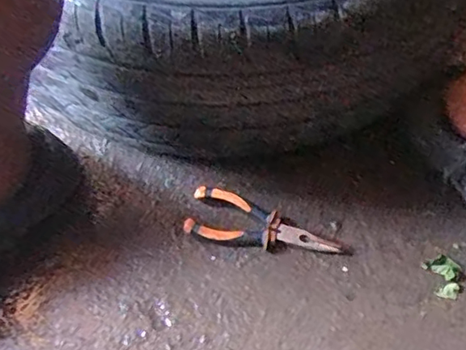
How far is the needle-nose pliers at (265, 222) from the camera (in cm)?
59.1
